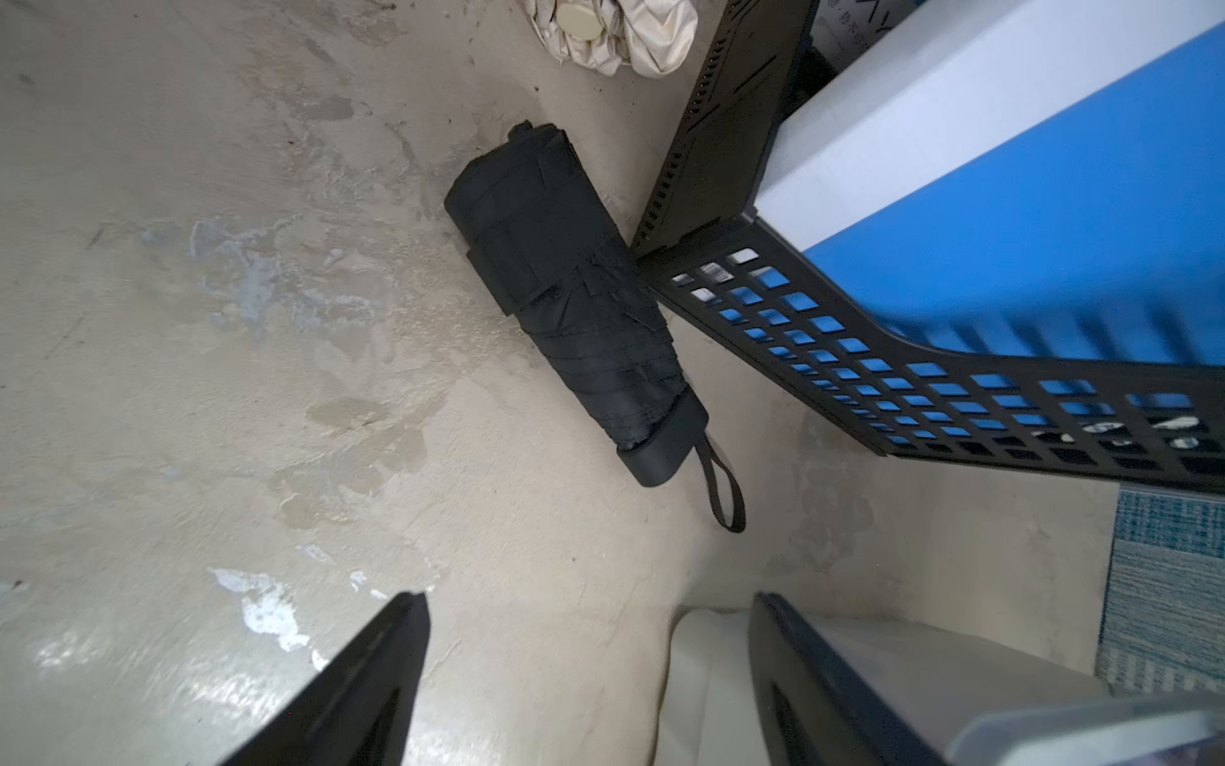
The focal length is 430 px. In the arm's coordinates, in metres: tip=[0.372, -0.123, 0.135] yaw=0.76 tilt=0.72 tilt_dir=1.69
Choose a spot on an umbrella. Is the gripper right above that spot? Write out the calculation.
Umbrella: pixel (550, 259)
Where the gripper would land: (474, 511)
Offset right in the picture ~ 0.019 m
Offset up in the picture ~ 0.101 m
Picture right, in the arm's axes = (cos(yaw), sin(yaw)) = (cos(0.76), sin(0.76)) = (0.725, 0.689)
Picture up, in the arm's axes = (-sin(yaw), cos(yaw)) = (-0.689, 0.725)
Move = offset right * picture right + offset up * picture up = 0.019 * (0.725, 0.689) + 0.101 * (-0.689, 0.725) = (-0.056, 0.086) m
New position = tip + move = (0.372, -0.123) + (-0.056, 0.086) = (0.316, -0.037) m
Distance to move = sqrt((-0.056)**2 + 0.086**2) = 0.103 m
Lined up (within 0.02 m)? 0.103 >= 0.02, so no
